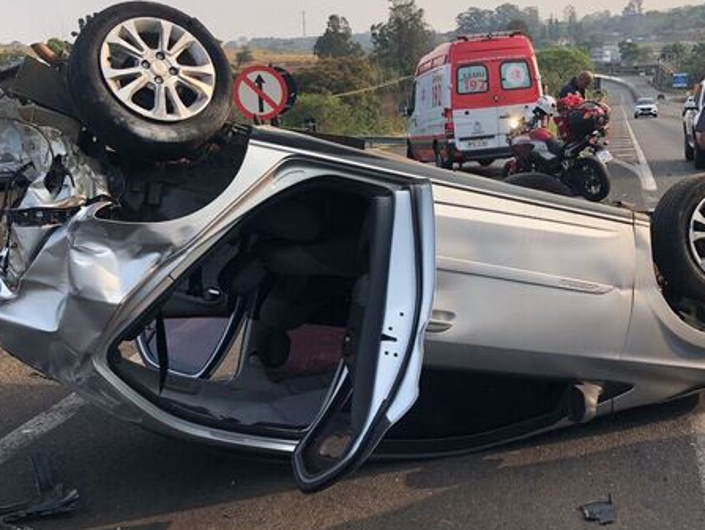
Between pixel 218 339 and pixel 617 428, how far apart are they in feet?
6.85

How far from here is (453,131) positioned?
18.2m

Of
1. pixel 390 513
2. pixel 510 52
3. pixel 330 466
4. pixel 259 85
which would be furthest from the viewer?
pixel 510 52

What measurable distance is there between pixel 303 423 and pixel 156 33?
5.86 feet

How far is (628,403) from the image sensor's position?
4269 mm

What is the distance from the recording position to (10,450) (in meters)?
4.55

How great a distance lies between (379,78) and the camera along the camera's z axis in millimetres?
54640

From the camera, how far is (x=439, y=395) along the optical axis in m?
4.18

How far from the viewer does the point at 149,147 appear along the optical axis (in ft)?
11.0

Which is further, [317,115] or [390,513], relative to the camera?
[317,115]

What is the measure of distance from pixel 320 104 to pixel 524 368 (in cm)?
3531

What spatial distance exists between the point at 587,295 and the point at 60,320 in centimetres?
218

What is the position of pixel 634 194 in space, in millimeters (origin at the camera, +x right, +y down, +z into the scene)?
(3899, -970, 12768)

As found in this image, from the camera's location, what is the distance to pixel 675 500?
368cm

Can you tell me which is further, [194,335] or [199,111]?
[194,335]

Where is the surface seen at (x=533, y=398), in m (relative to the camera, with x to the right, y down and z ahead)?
(0.82, 0.60, 4.22)

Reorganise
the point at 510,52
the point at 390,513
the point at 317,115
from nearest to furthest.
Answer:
the point at 390,513 → the point at 510,52 → the point at 317,115

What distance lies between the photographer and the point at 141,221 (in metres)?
3.48

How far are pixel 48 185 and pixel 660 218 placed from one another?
9.30 feet

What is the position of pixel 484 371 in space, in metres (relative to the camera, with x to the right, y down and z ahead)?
(0.55, 0.44, 3.86)

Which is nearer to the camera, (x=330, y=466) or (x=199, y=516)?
(x=330, y=466)

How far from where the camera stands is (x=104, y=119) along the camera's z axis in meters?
3.26

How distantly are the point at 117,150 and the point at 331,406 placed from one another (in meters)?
1.21
